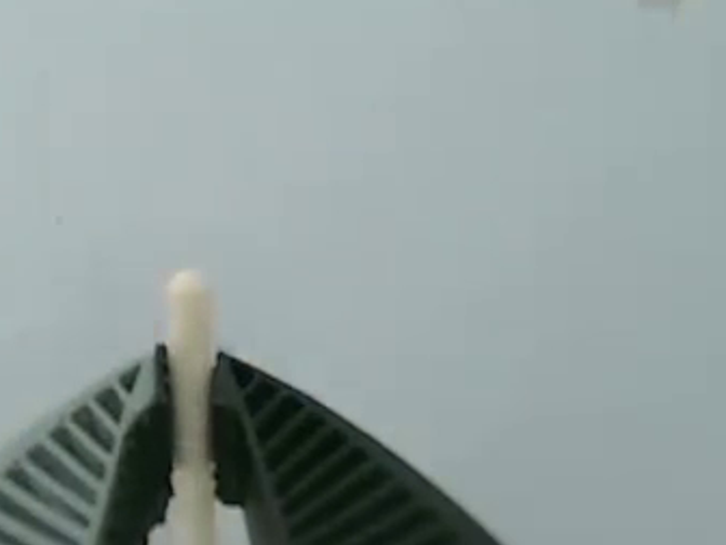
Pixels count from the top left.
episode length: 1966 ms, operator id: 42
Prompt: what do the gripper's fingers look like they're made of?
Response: dark plastic or rubber

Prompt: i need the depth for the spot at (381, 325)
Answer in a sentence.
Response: The spot at (381, 325) lies at roughly 15.3 inches from the camera.

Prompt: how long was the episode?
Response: 1966 ms

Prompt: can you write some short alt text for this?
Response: ribbed gripper fingers pinching a slim cream-coloured rod.

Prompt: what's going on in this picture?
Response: a dark gripper with two ribbed fingers is holding a thin, pale stick in front of a plain light grey-blue surface.

